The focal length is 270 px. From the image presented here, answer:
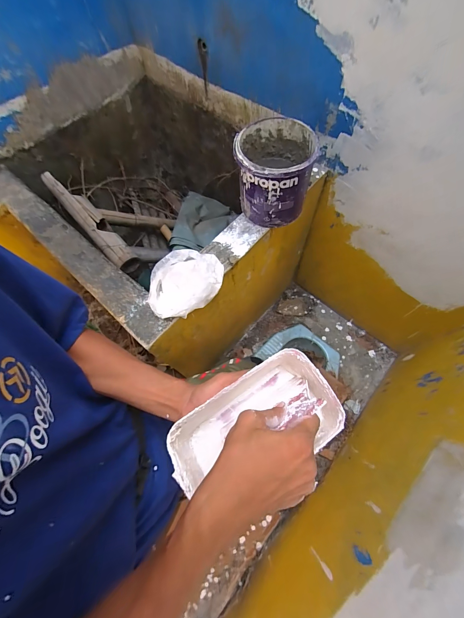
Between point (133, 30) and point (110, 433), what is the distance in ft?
4.216

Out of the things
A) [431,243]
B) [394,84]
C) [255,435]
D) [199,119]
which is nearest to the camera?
[255,435]

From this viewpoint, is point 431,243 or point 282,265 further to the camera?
point 282,265

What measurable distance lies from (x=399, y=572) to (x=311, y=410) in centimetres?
47.6

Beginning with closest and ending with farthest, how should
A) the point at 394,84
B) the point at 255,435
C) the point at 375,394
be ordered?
the point at 255,435 < the point at 394,84 < the point at 375,394

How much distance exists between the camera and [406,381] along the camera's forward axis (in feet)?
3.269

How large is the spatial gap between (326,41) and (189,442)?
32.87 inches

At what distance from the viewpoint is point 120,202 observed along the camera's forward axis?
127.6cm

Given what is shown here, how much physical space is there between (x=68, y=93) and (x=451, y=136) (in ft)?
3.626

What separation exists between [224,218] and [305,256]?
1.378 feet

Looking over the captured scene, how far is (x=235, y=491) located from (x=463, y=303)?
3.068ft

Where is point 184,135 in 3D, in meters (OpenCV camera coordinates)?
(-0.201, -0.754, 1.143)

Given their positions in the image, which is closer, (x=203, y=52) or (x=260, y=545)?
(x=203, y=52)

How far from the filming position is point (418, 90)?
1.656ft

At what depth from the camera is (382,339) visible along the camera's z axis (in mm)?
1248

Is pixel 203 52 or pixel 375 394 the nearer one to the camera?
pixel 203 52

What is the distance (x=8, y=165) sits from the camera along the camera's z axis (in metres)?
0.912

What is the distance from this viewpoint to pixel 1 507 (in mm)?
227

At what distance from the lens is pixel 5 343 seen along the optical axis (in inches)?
9.64

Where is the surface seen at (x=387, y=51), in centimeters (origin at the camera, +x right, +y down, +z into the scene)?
(31.1, -51.3, 49.5)

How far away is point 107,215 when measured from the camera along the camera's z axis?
3.274 feet

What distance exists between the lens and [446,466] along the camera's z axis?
0.546 meters

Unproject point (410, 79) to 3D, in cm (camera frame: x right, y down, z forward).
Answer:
(35.9, -46.3, 50.1)
